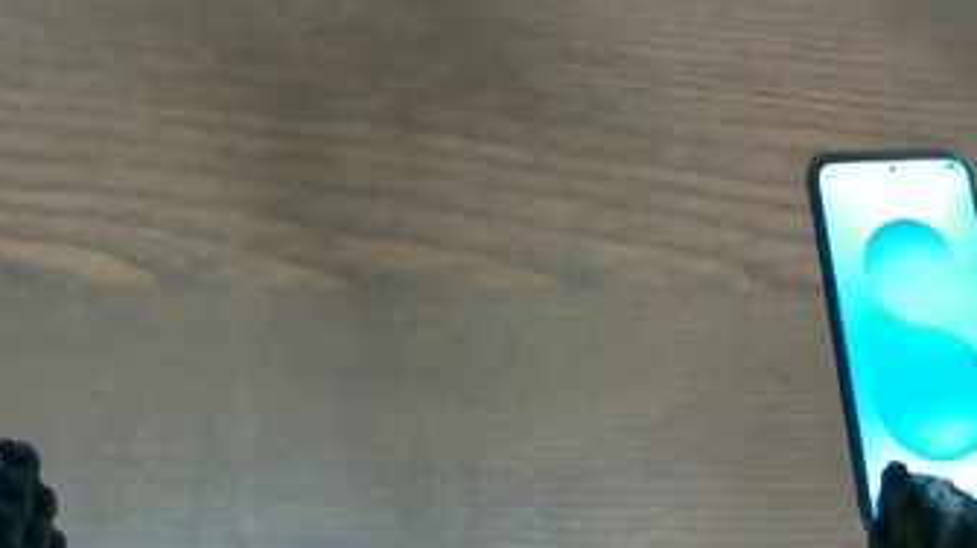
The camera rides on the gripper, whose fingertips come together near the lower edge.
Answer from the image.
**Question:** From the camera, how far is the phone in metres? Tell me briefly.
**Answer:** About 0.402m from the camera.

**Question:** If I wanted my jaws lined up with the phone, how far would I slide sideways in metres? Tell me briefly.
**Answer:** My estimate is 0.188m right.

